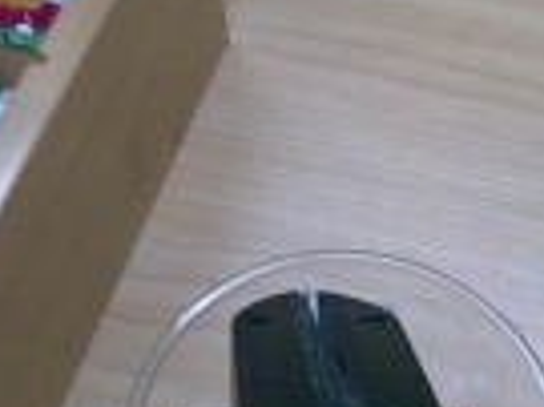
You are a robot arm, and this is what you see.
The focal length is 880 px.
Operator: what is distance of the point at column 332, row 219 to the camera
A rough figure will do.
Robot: 0.27 m
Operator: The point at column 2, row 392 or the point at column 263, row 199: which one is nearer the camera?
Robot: the point at column 2, row 392
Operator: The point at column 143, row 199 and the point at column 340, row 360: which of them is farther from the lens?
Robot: the point at column 143, row 199
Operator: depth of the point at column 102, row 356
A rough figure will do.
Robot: 0.25 m
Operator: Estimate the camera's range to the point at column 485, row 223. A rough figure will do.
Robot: 0.26 m
